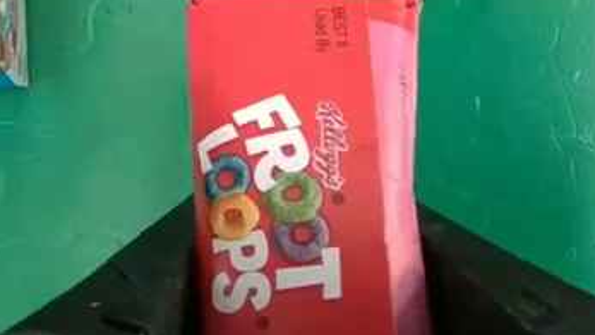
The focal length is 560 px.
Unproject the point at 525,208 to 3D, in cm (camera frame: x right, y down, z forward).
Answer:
(8.9, 1.6, 22.6)

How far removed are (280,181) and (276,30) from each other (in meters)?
0.023

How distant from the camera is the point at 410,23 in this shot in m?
0.086

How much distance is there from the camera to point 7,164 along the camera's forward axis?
0.195 meters

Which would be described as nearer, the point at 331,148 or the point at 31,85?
the point at 331,148

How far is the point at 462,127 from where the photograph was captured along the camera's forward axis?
0.756ft

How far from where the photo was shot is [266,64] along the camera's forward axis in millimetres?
83

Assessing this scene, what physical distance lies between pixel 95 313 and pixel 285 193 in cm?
3.0

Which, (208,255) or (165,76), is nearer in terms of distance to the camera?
(208,255)

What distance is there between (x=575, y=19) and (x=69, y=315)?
25.6cm

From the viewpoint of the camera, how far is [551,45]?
247 millimetres

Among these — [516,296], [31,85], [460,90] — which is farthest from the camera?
[460,90]

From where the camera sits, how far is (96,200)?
0.650 ft

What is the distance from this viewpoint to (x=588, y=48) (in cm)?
25.0

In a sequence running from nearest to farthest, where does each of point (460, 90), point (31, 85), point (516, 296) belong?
point (516, 296)
point (31, 85)
point (460, 90)

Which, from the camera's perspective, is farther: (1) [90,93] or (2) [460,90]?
(2) [460,90]

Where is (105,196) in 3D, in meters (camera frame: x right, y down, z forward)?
(-0.070, 0.010, 0.199)

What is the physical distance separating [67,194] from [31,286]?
33 mm

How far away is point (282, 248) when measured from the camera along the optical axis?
7.9 cm

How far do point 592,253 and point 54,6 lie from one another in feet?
0.762

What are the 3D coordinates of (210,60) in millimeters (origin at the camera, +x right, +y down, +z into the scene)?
(-13, -16, 83)

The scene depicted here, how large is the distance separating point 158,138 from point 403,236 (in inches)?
5.70

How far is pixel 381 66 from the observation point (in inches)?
3.26
